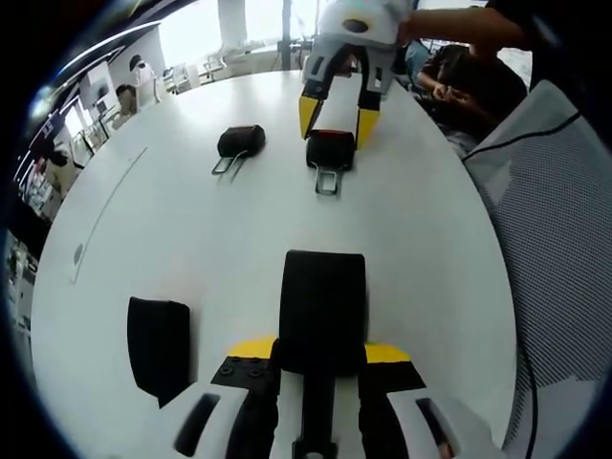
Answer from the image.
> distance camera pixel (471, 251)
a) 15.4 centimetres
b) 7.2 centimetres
a
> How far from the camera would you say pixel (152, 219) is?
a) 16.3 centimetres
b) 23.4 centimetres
a
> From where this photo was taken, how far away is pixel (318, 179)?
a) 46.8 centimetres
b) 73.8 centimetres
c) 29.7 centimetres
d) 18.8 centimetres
d
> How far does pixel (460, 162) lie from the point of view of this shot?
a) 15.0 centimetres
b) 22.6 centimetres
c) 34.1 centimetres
b
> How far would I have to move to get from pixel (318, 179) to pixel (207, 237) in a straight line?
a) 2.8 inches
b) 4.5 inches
b
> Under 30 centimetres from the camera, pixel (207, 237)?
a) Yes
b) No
a
